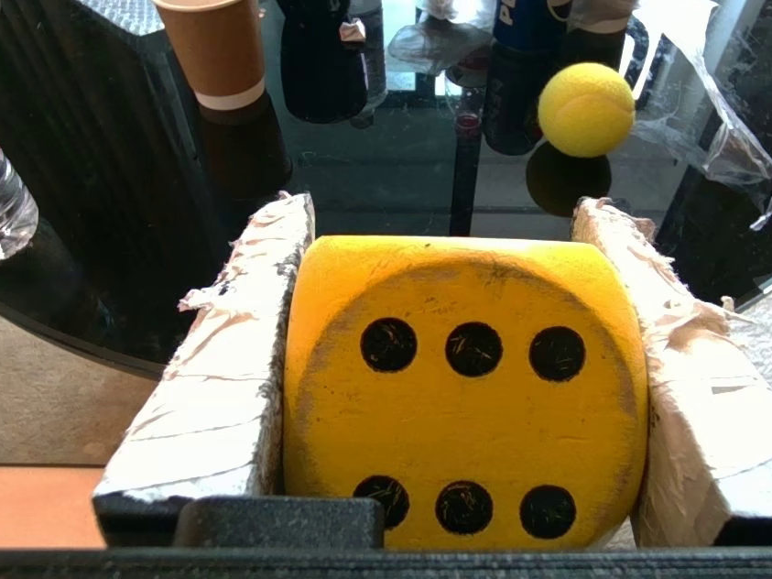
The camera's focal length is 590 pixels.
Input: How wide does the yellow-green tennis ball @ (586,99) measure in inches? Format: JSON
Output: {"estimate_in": 2.5}
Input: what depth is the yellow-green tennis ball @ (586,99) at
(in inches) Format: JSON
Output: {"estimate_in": 15.5}
